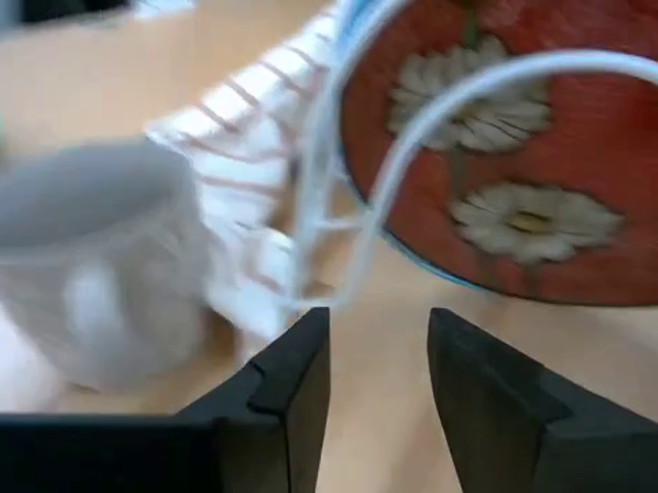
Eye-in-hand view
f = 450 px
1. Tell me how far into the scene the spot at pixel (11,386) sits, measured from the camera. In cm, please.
It's 23 cm away.
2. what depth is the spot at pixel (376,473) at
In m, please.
Approximately 0.18 m.
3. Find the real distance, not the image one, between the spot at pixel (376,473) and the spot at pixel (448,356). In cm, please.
Approximately 12 cm.
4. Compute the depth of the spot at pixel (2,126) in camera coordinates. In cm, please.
It's 55 cm away.
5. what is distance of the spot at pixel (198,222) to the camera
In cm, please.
I'd say 20 cm.
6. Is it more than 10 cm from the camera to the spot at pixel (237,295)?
Yes.
